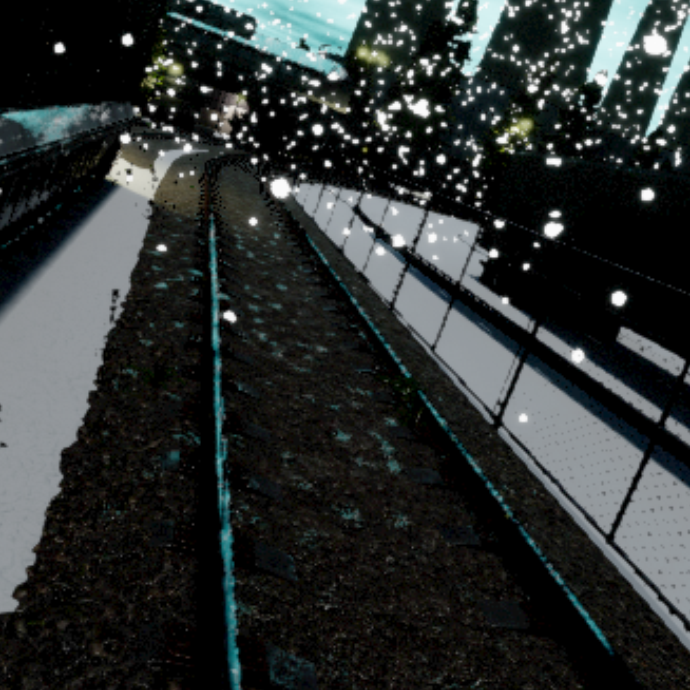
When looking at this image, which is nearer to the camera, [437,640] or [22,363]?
[437,640]

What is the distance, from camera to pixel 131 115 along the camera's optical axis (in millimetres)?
11018

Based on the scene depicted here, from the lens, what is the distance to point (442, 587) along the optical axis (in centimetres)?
432

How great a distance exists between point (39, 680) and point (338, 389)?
4.26m

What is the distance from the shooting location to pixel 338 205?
90.1ft

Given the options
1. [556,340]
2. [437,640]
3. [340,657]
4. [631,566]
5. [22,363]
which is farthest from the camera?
[556,340]

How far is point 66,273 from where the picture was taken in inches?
267

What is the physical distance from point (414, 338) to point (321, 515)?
19.7 feet

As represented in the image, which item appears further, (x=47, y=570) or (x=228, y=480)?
(x=228, y=480)

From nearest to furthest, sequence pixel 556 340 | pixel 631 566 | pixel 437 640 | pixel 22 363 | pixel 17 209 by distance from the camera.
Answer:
1. pixel 437 640
2. pixel 22 363
3. pixel 17 209
4. pixel 631 566
5. pixel 556 340

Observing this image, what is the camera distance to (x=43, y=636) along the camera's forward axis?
2903 millimetres

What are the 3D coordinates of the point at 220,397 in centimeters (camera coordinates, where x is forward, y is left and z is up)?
(496, 92, -35)

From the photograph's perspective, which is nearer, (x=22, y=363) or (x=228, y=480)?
(x=228, y=480)

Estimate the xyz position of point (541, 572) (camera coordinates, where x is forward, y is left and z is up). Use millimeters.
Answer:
(4584, -1175, -1341)

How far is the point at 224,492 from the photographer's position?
386cm

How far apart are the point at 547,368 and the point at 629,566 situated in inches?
308

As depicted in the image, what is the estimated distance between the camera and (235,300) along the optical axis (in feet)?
27.0

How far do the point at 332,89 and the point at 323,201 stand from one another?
110 feet

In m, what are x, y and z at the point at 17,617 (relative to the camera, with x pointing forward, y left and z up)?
(2.95, 1.38, -1.11)

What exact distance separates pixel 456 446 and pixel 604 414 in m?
6.70

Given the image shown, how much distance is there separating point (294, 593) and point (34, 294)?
12.3 feet

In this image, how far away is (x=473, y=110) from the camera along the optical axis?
67724 millimetres

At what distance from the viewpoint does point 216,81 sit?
53.8 metres
